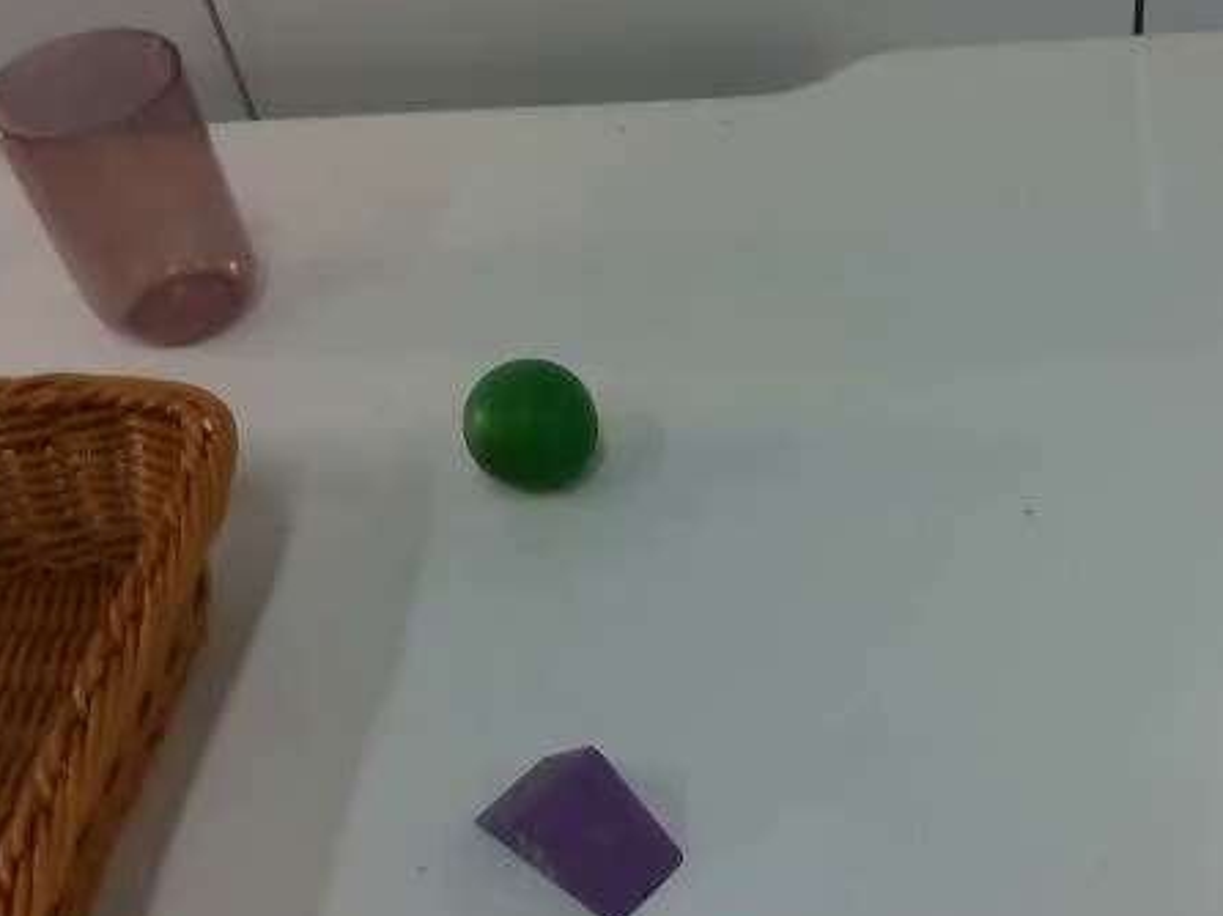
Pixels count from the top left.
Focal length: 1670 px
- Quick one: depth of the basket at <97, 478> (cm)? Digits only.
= 53.6
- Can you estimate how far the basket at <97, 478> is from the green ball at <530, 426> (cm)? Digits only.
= 13.6
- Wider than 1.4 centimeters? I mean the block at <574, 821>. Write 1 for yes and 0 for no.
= 1
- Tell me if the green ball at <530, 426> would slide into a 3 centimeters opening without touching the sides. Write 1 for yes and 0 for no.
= 0
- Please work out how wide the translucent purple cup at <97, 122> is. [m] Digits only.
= 0.066
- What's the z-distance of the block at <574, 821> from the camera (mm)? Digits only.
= 459
